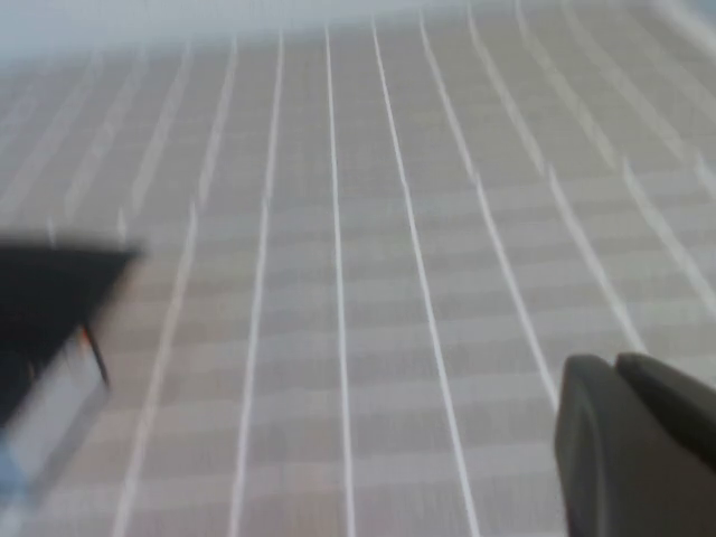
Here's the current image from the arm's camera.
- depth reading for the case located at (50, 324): 328 mm
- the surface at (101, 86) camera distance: 653 mm
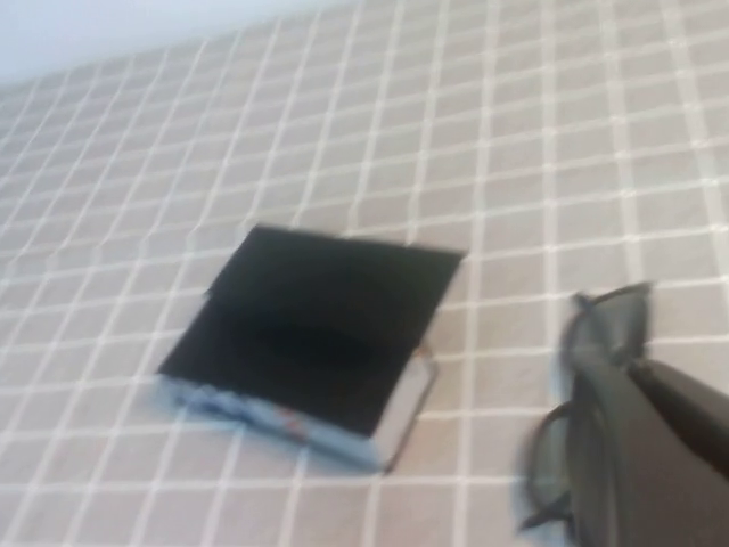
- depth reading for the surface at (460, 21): 667 mm
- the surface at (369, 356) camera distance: 397 mm
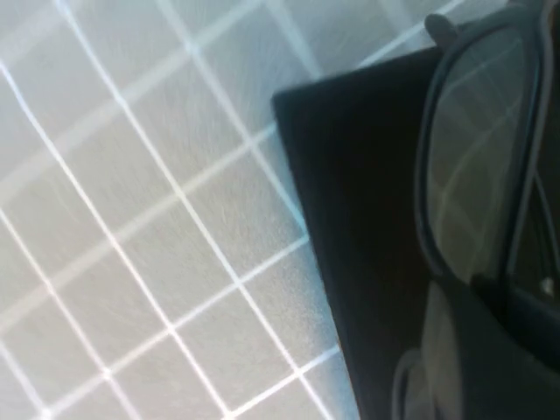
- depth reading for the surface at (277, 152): 236 mm
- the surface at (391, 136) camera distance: 223 mm
